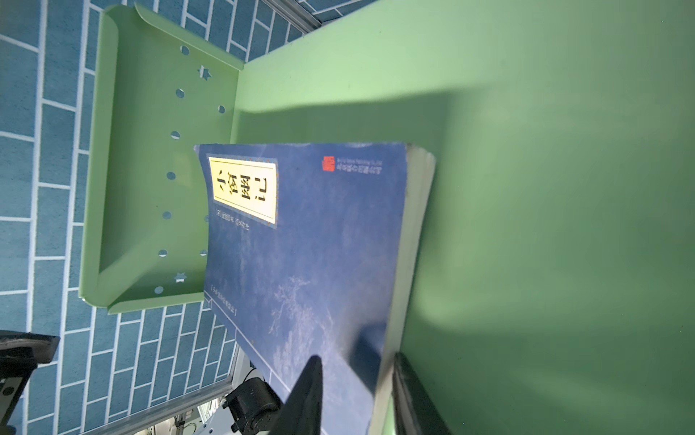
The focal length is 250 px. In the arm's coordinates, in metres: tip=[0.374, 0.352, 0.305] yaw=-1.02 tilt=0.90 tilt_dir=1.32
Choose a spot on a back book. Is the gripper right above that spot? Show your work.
Back book: pixel (317, 210)
Going straight down, the gripper lands at: (350, 367)
Gap right in the picture ≈ -0.010 m
Gap up in the picture ≈ 0.057 m
Picture right, in the arm's axes = (cos(yaw), sin(yaw)) = (cos(-1.02), sin(-1.02)) = (0.523, -0.852)
Picture up, in the arm's axes = (-sin(yaw), cos(yaw)) = (0.852, 0.523)
Move = gap right * picture right + gap up * picture up = -0.010 * (0.523, -0.852) + 0.057 * (0.852, 0.523) = (0.043, 0.038) m
Goal = tip + move = (0.374, 0.352) + (0.043, 0.038) = (0.417, 0.390) m
Length of the move = sqrt(0.043^2 + 0.038^2) = 0.057 m
Lined up (within 0.02 m)? 0.057 >= 0.02, so no
